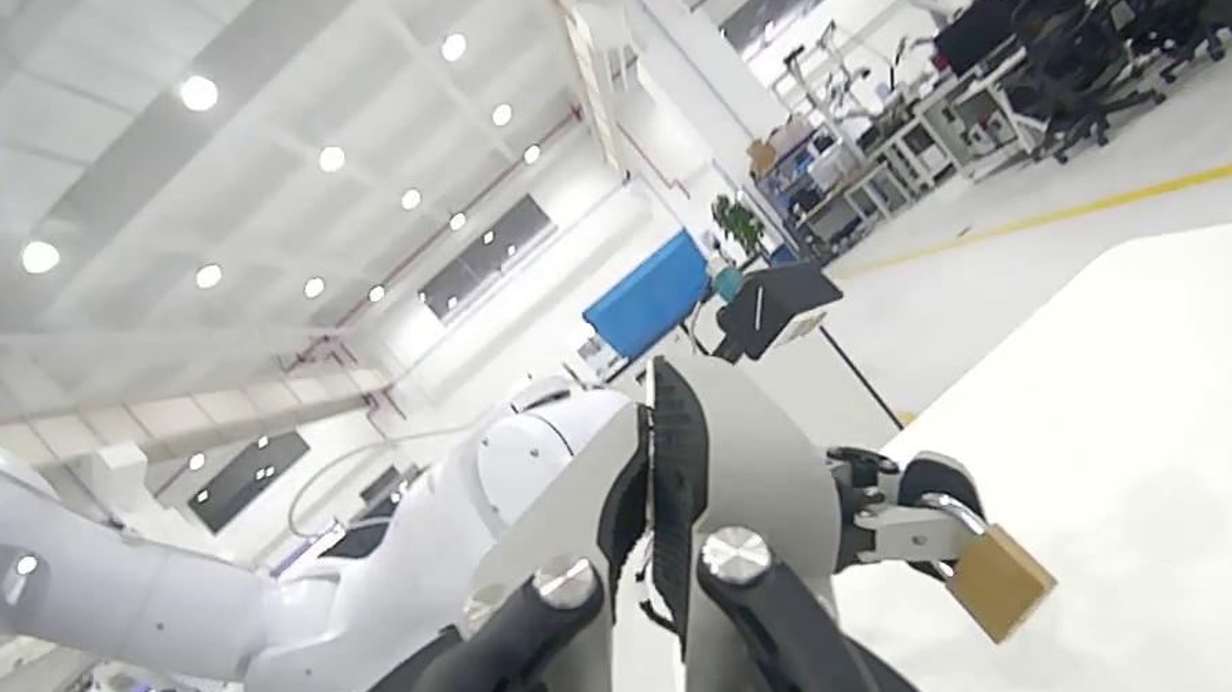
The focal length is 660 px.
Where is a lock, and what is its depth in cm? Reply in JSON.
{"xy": [1000, 582], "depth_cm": 27.7}
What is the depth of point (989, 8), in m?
4.339
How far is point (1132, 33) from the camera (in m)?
4.063
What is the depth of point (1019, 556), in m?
0.272
